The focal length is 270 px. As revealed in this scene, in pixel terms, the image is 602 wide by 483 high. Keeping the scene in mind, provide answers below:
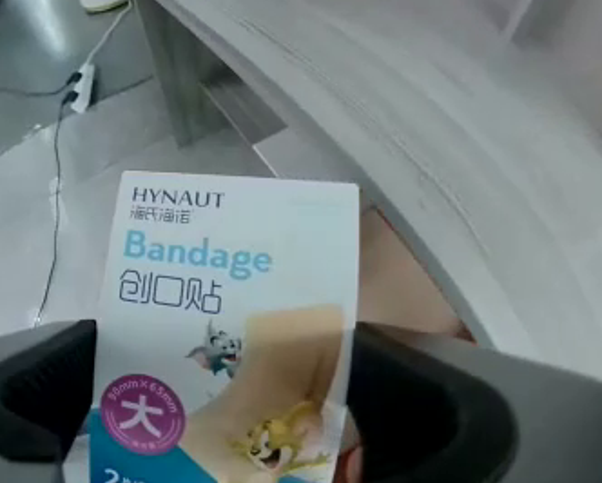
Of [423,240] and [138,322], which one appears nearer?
[138,322]

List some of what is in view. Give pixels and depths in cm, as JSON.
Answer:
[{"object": "bandage packet", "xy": [229, 316], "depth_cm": 7.7}]

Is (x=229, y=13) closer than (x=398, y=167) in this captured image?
No

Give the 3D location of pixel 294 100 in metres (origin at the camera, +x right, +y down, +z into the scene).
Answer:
(0.000, -0.084, 0.155)

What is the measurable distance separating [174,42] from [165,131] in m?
0.429

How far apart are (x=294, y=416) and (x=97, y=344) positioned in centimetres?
6.3

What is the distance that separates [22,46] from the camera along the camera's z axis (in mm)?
642

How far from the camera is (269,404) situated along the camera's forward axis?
0.078 meters

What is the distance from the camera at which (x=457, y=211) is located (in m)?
0.151

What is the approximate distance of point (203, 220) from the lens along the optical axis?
0.252 ft

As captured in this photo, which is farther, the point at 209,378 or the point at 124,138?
the point at 124,138

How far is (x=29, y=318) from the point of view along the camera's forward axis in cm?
67.3

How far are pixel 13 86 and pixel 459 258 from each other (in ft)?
4.547

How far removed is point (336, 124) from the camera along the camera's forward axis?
154mm

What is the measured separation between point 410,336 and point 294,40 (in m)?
0.206

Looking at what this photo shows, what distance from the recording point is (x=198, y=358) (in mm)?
73

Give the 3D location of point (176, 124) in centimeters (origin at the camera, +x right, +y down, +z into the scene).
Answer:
(-41.5, -40.3, 81.6)

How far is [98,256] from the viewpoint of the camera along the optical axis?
2.615 feet
